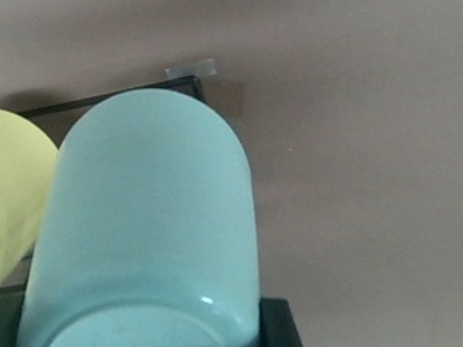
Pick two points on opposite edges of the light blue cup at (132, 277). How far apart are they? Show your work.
True span ≈ 5.6 cm
Edge pixels: (30, 277), (257, 277)
Span in pixels = 257 − 30 = 227 px
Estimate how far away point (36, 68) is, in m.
0.380
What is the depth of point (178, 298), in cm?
13.1
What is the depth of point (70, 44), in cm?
37.3
